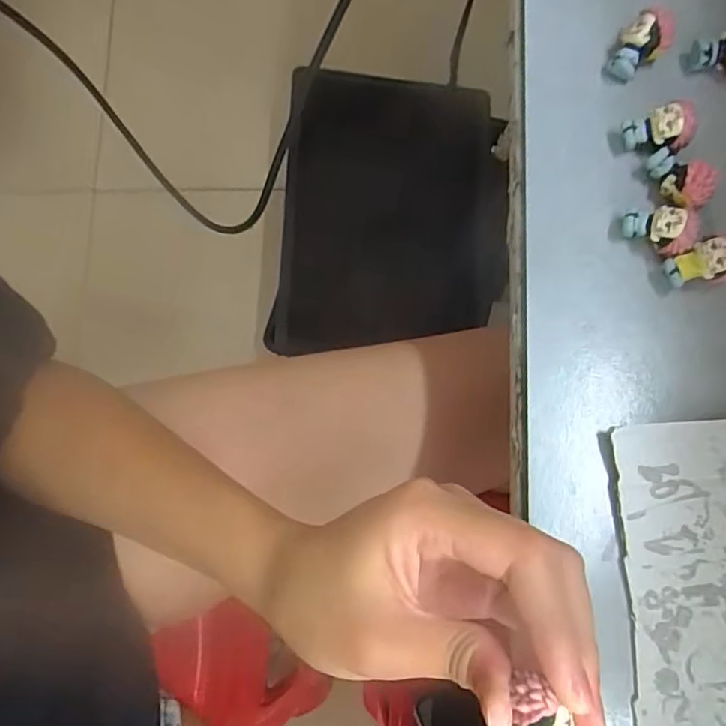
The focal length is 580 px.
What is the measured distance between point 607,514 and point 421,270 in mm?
858

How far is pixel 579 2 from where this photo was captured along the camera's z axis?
286 millimetres

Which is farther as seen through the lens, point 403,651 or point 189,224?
point 189,224

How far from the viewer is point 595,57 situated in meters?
0.276

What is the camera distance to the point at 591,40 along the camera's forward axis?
280mm

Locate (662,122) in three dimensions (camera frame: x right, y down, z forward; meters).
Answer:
(0.125, -0.100, 0.246)

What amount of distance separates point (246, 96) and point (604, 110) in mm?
1739

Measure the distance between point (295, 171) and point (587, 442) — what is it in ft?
2.716

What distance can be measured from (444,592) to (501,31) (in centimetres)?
56.0

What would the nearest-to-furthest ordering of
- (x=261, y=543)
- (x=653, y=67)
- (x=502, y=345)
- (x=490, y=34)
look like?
(x=261, y=543) < (x=653, y=67) < (x=502, y=345) < (x=490, y=34)

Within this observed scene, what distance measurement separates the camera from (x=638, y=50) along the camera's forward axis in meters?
0.259

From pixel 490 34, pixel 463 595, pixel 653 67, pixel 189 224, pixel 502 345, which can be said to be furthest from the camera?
pixel 189 224

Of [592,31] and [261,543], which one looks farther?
[592,31]

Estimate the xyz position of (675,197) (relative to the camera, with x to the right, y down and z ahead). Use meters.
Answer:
(0.131, -0.069, 0.244)

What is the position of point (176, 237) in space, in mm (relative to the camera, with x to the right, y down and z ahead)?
(-352, -234, 1161)

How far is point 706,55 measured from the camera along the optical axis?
25.9 cm

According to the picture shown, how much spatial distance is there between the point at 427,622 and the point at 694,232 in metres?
0.186

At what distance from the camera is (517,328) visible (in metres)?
0.256

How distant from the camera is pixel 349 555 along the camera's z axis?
19.1 cm

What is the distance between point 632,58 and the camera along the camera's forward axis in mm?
260

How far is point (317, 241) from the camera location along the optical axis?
1.031 m

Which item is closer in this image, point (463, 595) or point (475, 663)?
point (475, 663)

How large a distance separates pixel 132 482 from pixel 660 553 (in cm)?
23.3
